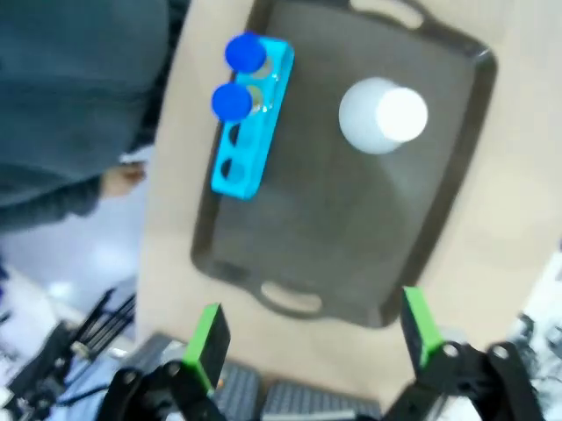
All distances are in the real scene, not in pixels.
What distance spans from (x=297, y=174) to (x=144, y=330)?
0.382m

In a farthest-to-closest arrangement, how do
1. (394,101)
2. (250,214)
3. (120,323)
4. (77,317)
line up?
1. (77,317)
2. (120,323)
3. (250,214)
4. (394,101)

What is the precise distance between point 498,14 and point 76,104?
1.653 ft

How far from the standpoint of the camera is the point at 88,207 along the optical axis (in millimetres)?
454

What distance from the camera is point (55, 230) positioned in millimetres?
1587

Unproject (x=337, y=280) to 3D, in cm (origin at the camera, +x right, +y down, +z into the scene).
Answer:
(7.2, 8.5, 41.1)

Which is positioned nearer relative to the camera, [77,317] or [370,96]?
[370,96]

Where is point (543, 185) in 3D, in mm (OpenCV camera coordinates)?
(357, -41, 332)

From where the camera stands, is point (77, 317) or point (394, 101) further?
point (77, 317)

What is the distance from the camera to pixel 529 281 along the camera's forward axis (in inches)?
14.76

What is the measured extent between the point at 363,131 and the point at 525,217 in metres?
0.286

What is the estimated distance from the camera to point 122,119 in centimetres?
33.4

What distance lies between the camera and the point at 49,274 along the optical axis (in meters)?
1.715

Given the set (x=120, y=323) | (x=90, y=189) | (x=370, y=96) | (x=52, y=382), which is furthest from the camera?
(x=120, y=323)

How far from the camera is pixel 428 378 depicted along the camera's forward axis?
7.9cm

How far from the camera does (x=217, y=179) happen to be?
0.333 m

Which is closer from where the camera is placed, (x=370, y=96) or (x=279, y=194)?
(x=370, y=96)

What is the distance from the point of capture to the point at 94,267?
161.4cm

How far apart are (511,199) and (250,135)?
13.43 inches

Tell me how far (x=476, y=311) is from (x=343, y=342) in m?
0.208

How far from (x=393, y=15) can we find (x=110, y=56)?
31.3cm

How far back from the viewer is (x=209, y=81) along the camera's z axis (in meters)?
0.359

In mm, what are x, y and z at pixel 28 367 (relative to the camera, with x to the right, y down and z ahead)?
(-1598, 957, 1363)
